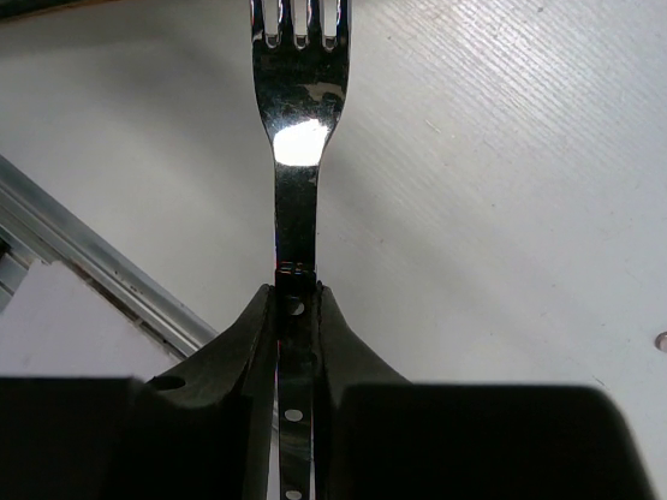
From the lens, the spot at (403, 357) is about thirty-three centimetres away.
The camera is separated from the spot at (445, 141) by twenty-eight centimetres.
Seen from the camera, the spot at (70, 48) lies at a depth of thirty centimetres.
